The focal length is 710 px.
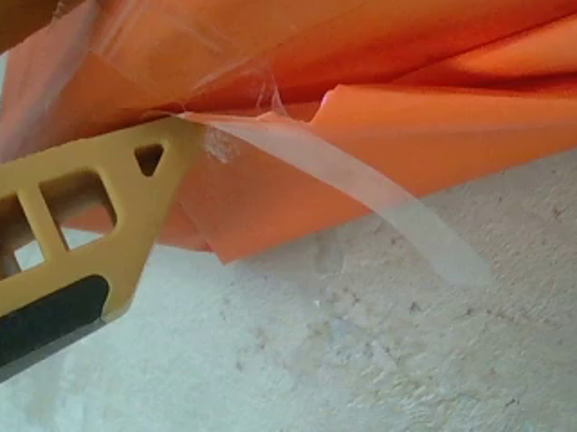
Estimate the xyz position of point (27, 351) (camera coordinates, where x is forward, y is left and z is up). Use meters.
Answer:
(0.095, 0.035, -0.018)

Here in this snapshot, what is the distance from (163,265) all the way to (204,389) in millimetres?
45

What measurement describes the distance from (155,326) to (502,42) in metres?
0.159

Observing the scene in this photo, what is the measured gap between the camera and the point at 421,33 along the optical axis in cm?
8.6

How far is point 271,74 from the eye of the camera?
3.75 inches

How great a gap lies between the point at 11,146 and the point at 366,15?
0.085m

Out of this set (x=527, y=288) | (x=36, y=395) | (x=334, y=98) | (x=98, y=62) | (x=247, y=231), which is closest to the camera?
(x=334, y=98)

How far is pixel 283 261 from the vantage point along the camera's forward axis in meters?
0.185

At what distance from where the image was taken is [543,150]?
12.6 centimetres

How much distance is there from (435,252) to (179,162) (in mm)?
64

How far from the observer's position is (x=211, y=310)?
20.2 centimetres

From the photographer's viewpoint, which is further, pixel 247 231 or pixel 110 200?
pixel 247 231

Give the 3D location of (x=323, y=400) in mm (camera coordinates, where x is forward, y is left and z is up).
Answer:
(167, -8, -44)

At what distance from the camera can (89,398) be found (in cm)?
23.9

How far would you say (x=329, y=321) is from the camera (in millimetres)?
170

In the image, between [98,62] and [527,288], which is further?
[527,288]

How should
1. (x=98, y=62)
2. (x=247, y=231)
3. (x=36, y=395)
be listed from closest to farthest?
1. (x=98, y=62)
2. (x=247, y=231)
3. (x=36, y=395)

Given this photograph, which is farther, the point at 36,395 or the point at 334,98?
the point at 36,395

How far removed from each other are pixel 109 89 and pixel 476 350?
0.086 meters

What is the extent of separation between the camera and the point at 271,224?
0.534ft

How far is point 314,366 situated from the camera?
17.1 centimetres

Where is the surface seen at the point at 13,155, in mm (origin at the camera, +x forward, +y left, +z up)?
(138, 54, 12)
